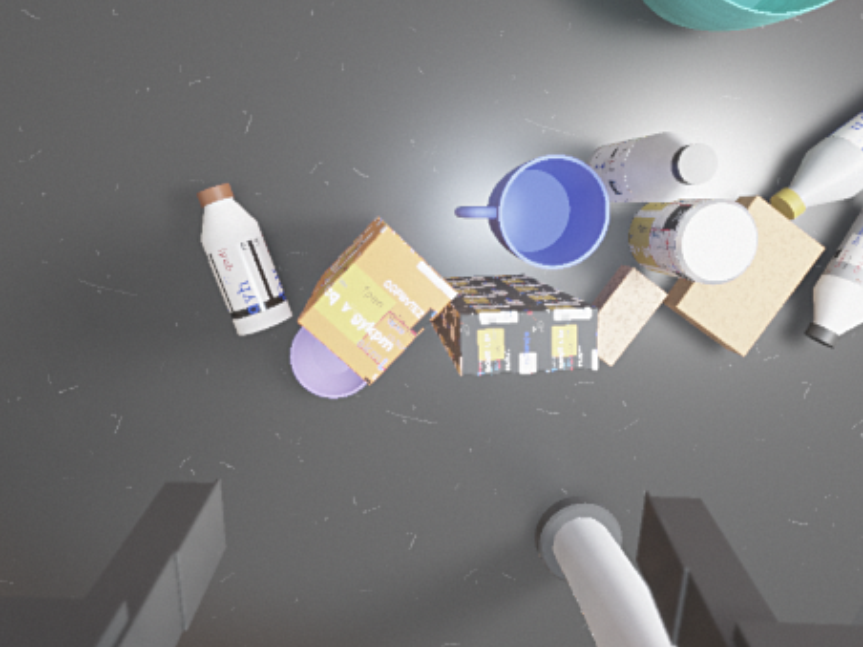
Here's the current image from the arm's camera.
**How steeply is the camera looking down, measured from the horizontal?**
78°

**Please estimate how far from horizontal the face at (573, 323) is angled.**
0°

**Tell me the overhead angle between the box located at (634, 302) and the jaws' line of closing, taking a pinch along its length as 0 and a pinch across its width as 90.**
54°

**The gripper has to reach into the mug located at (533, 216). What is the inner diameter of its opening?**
0.09 m

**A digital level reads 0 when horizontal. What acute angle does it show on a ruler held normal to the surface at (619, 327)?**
90°

